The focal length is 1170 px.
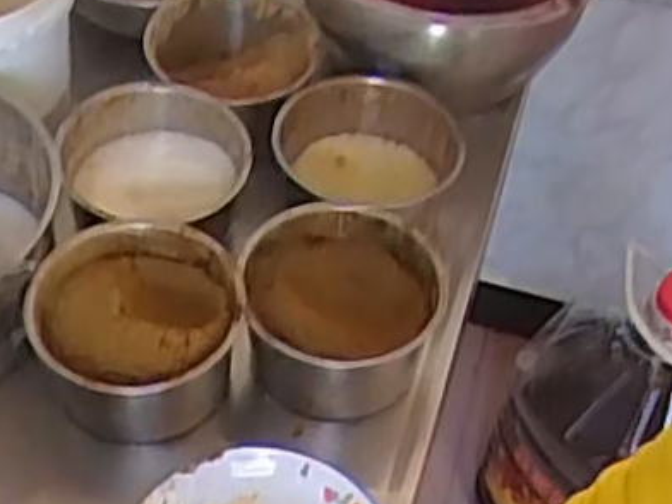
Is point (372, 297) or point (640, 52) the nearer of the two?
point (372, 297)

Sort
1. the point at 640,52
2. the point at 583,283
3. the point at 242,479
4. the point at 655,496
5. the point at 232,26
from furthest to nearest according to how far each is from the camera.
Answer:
the point at 583,283 > the point at 640,52 > the point at 232,26 > the point at 242,479 > the point at 655,496

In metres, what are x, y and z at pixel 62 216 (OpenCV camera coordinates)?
(-0.203, -0.026, 0.868)

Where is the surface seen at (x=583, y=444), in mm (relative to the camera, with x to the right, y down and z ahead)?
(230, 179, 1089)

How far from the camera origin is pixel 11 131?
2.915 ft

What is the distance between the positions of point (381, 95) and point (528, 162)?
406mm

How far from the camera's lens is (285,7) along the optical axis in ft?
3.29

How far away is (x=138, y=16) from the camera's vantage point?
1.09 meters

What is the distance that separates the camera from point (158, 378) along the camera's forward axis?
0.77m

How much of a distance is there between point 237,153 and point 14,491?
12.17 inches

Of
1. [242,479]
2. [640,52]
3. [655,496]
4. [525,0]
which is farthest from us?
[640,52]

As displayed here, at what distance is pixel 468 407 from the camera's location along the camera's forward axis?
1.61m

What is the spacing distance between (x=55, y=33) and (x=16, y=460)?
0.33 m

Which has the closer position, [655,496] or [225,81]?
[655,496]

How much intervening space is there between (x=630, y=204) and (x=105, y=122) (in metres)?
0.64

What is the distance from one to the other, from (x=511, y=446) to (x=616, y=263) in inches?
11.19

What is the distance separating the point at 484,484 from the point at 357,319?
1.840ft

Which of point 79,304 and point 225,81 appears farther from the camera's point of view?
point 225,81

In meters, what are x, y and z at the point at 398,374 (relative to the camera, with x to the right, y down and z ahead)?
(0.046, 0.090, 0.863)

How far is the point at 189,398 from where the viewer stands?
82.2 cm

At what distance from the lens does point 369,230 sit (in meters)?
0.87

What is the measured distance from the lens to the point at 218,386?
32.16 inches

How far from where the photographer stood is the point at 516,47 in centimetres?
92.7
